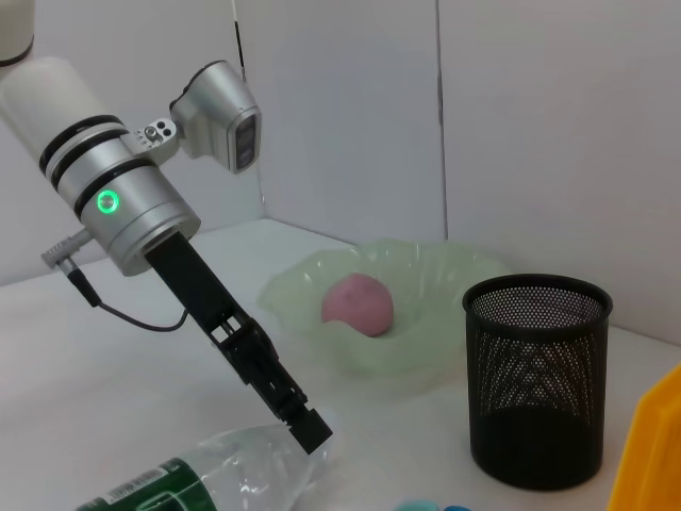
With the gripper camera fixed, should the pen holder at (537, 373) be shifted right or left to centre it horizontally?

left

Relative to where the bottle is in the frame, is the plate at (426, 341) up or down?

up

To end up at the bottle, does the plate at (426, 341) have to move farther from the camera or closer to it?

closer

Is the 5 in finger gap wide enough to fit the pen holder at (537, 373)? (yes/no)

Yes

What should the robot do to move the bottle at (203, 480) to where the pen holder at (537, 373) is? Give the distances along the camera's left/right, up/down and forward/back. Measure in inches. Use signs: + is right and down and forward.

(7.0, -2.2, 0.2)

